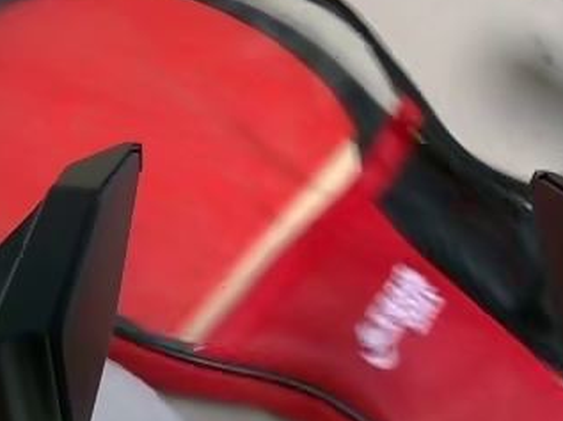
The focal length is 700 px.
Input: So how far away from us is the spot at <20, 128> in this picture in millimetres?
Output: Maybe 251 millimetres.
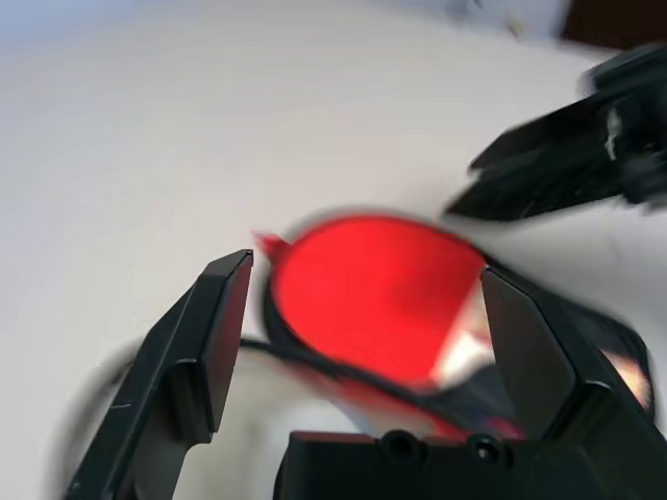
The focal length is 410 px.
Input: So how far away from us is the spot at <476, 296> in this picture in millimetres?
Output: Maybe 306 millimetres.
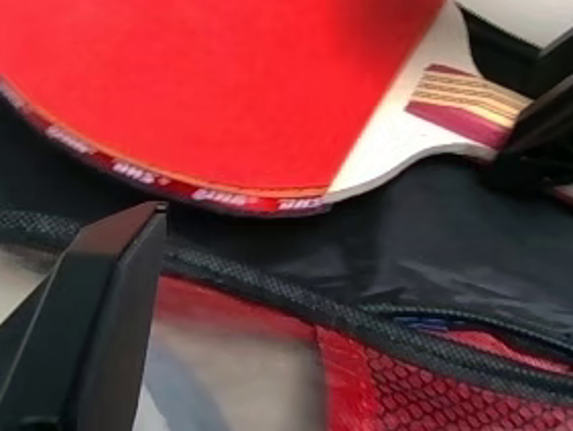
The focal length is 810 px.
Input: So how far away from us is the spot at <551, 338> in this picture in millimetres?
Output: Maybe 226 millimetres.
